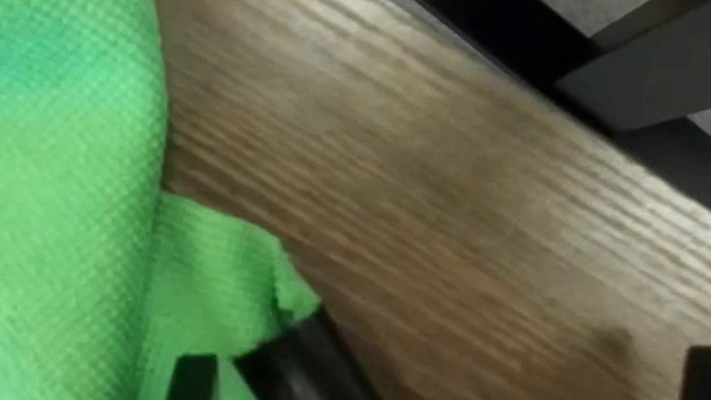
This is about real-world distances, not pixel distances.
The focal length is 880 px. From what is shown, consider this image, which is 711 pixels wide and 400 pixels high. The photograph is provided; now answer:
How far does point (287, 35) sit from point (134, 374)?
71 millimetres

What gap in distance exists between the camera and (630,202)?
17.7cm

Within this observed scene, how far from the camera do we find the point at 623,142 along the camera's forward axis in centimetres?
88.5

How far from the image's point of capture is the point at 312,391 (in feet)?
0.51

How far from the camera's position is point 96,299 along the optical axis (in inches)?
5.72

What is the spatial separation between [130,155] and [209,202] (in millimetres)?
24

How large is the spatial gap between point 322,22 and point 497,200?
0.160 ft

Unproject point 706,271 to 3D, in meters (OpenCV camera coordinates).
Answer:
(0.070, 0.015, 0.178)

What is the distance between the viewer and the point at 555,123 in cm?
17.7

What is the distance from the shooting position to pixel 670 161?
0.89 metres

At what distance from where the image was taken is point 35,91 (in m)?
0.15

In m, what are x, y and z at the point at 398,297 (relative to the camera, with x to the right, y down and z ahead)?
(0.008, 0.019, 0.172)

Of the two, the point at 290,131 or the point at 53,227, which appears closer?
the point at 53,227

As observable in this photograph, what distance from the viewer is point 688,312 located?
0.18m

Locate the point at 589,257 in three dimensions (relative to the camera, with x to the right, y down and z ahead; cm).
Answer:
(4.6, 1.2, 17.6)

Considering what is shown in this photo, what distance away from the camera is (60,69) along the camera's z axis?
0.483 feet

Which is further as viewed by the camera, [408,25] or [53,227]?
[408,25]

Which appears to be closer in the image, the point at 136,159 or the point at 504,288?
the point at 136,159

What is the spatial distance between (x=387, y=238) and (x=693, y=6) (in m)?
0.47

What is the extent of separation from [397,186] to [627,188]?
0.05 m

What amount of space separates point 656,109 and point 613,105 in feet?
0.19
